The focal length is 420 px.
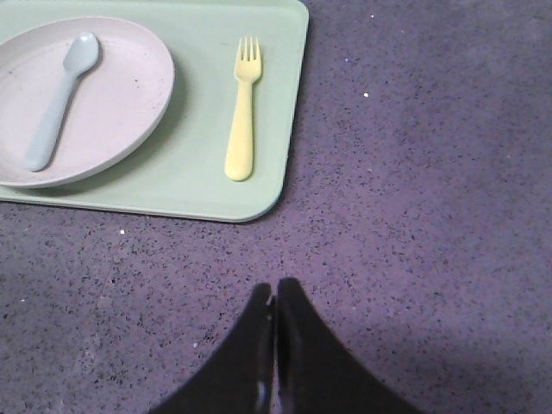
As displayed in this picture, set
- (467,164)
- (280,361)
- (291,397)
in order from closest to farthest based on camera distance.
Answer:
(291,397)
(280,361)
(467,164)

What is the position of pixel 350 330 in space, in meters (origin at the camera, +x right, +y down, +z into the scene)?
(0.050, 0.086, 0.276)

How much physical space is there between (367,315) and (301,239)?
0.229 ft

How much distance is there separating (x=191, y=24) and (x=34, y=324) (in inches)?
12.55

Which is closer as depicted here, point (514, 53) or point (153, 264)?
point (153, 264)

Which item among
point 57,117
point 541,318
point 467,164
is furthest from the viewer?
point 57,117

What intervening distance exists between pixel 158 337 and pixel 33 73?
0.295m

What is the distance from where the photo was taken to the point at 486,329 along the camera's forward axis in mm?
271

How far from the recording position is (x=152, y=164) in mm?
355

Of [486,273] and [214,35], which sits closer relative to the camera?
[486,273]

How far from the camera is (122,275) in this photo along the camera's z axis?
1.003 feet

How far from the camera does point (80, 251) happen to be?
0.318 meters

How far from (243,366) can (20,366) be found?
0.886 feet

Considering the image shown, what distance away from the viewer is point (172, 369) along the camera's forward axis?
0.271 metres

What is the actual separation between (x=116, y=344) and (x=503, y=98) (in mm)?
364

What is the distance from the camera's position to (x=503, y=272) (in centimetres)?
29.0

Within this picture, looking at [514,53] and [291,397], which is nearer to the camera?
[291,397]

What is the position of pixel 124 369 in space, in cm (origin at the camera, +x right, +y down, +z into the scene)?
(-9.5, 11.0, 27.2)

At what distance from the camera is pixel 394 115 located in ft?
1.210

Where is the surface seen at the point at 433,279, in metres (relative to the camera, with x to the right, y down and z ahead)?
(0.109, 0.056, 0.290)

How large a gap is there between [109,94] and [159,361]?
0.248 meters

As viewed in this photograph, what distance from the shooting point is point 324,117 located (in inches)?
14.68

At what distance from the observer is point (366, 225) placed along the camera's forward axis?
12.39 inches
